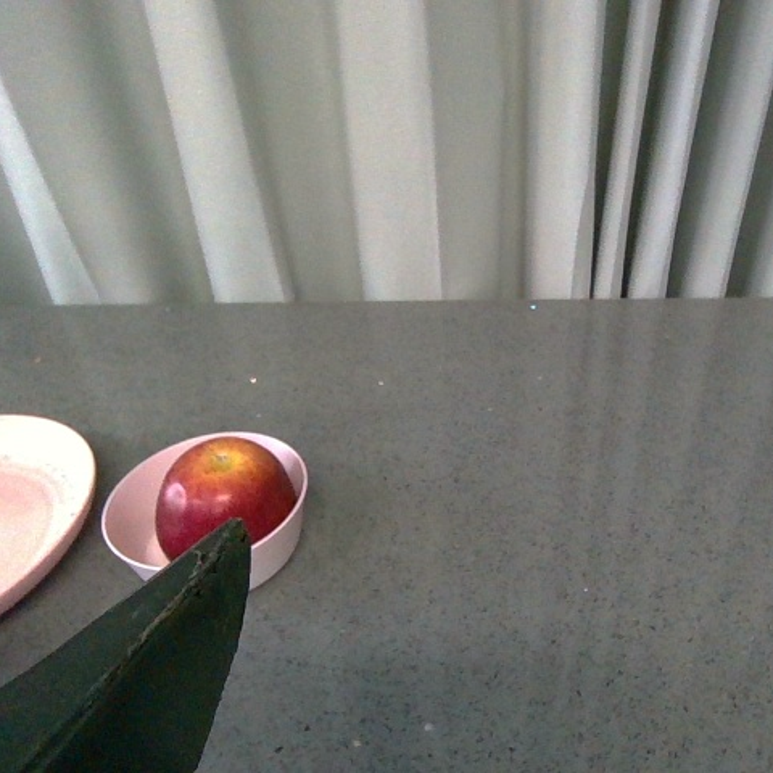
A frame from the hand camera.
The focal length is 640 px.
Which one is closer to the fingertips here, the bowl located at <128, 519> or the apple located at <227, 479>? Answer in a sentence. If you compare the bowl located at <128, 519> and the apple located at <227, 479>, the one nearest the gripper jaws is the apple.
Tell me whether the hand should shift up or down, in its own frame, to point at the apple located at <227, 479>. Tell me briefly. It's down in the gripper's frame.
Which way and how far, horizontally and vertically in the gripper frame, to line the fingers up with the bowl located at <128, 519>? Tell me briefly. Move 216 mm to the left and 195 mm down.
